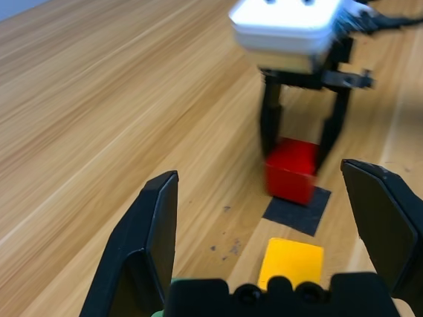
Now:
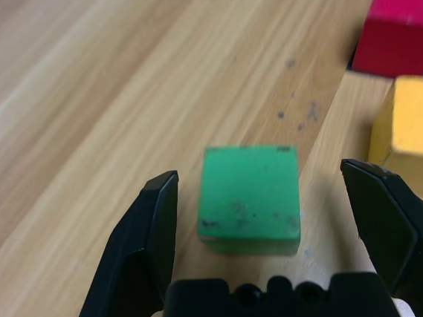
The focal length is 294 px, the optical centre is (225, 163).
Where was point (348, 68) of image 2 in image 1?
[264, 214]
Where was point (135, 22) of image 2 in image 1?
[128, 166]
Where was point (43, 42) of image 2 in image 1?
[61, 175]
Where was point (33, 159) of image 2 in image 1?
[36, 268]
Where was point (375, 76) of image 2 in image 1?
[281, 222]
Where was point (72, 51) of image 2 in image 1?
[80, 184]
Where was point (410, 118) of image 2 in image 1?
[274, 265]
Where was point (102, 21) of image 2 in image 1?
[105, 162]
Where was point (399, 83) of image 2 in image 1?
[273, 240]
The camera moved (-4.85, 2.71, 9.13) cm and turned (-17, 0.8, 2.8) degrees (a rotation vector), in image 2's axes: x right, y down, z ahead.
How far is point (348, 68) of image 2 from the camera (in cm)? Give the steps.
In image 1: (264, 214)
Lens distortion: small
Corrected for the turn = (264, 214) rotated by (17, -0.8, -2.8) degrees = (260, 124)
Parallax in x = 260 − 348 = -88 px
Pixels from centre = 260 − 225 = 35 px
Depth = (focal length × move right − pixels from centre × move ahead) / parallax = (294 × (-4.85) − 35 × 9.13) / (-88) = (-1425.9 − 319.55) / (-88) = -1745.45 / (-88) = 19.8 cm
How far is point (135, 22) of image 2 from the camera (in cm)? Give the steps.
In image 1: (128, 166)
Lens distortion: small
Corrected for the turn = (128, 166) rotated by (17, -0.8, -2.8) degrees = (117, 81)
Parallax in y = 81 − 22 = 59 px
Pixels from centre = 81 − 163 = -82 px
Depth = (focal length × move down − pixels from centre × move ahead) / parallax = (294 × 2.71 − (-82) × 9.13) / 59 = (796.74 − (-748.66)) / 59 = 1545.4 / 59 = 26.2 cm
